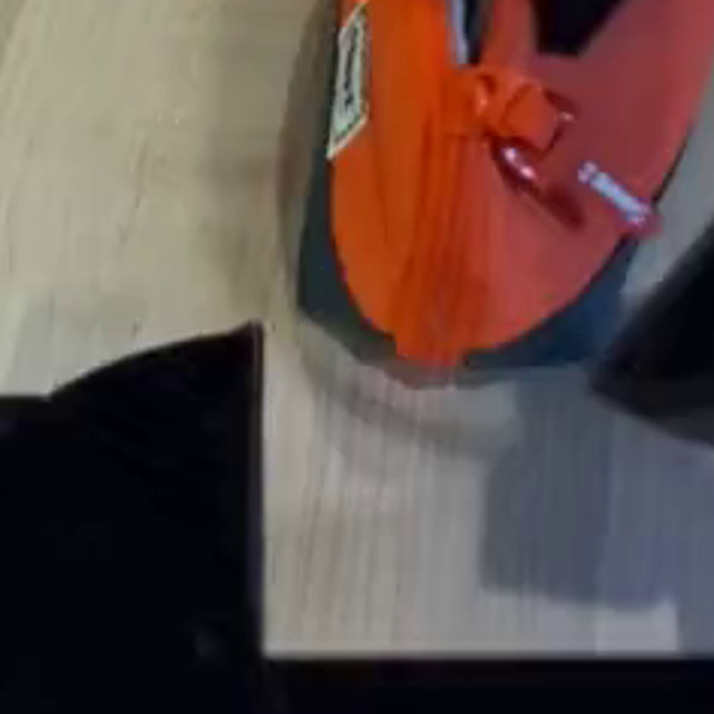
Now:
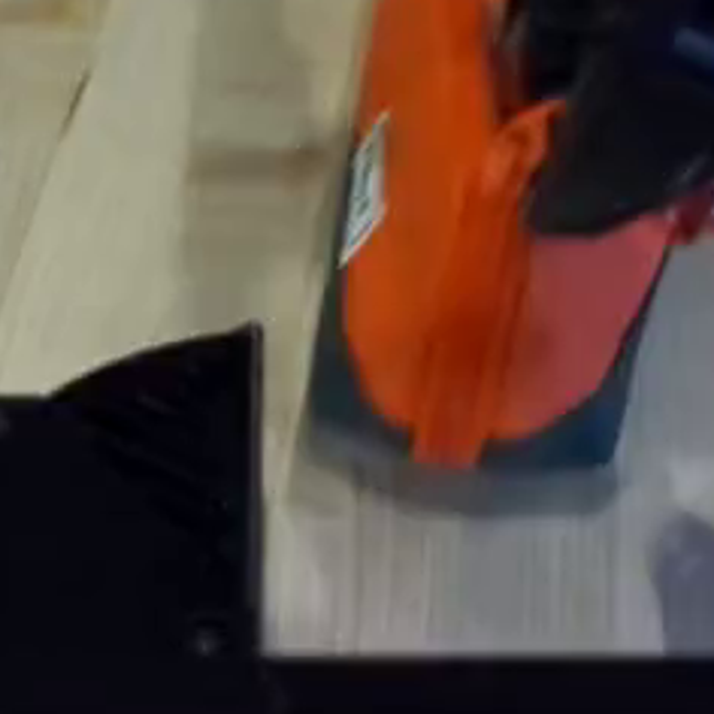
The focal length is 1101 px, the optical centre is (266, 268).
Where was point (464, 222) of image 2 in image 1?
moved
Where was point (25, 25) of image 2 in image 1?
out of view
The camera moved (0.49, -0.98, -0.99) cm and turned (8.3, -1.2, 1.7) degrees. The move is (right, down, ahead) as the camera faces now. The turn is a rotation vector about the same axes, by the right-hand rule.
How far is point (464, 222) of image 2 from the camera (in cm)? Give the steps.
Match in image 1: it moved, so can't triangulate
Depth by eye ~ 21.6 cm
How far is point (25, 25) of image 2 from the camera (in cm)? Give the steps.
Match in image 1: out of view, so can't triangulate
Depth by eye ~ 40.3 cm
